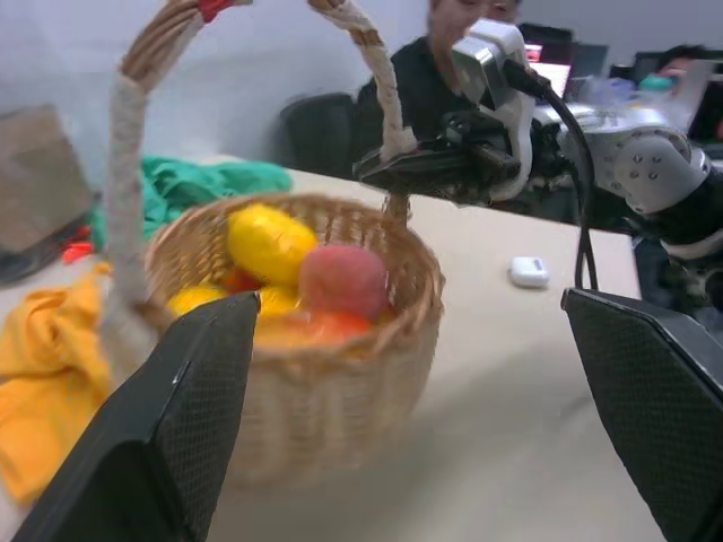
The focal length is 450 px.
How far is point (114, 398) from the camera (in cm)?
6.2
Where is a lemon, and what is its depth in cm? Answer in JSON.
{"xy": [269, 243], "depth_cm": 33.8}
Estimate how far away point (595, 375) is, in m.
0.09
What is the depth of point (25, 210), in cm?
54.0
